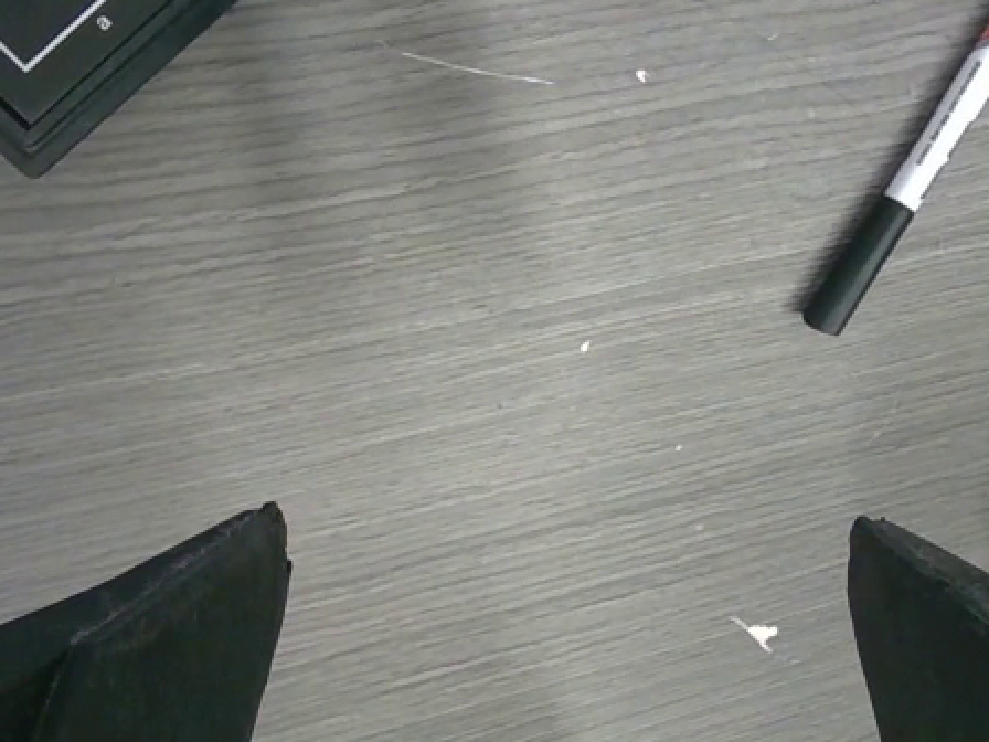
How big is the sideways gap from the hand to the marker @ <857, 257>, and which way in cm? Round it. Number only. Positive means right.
8
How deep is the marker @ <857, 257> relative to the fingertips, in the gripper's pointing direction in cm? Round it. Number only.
13
